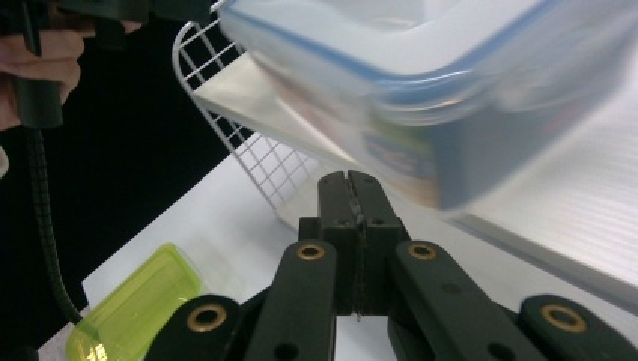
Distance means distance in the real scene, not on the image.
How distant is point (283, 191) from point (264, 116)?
0.825ft

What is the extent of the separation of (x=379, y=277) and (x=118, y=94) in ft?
3.267

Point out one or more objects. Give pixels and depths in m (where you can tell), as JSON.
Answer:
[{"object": "basket", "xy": [249, 142]}, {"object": "box", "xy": [420, 83]}, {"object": "green tray", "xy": [136, 309], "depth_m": 0.378}]

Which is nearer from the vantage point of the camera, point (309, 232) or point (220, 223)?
point (309, 232)

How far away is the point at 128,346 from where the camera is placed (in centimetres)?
34.4

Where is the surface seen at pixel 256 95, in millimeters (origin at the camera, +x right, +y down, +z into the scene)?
(-50, -68, 264)

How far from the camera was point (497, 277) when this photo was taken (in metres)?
0.285

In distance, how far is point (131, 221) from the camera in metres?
1.085

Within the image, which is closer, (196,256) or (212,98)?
(212,98)

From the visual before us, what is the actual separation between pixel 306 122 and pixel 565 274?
0.495ft

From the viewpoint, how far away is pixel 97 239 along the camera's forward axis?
3.434 ft

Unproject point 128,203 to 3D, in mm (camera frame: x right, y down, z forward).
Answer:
(-609, 76, 1045)

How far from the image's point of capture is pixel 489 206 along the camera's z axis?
0.134 meters

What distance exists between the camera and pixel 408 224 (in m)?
0.351

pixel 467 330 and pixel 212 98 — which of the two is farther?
pixel 212 98

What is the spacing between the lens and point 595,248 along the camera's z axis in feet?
0.361

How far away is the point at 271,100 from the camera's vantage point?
9.81 inches

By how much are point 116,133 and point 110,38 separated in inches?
32.21
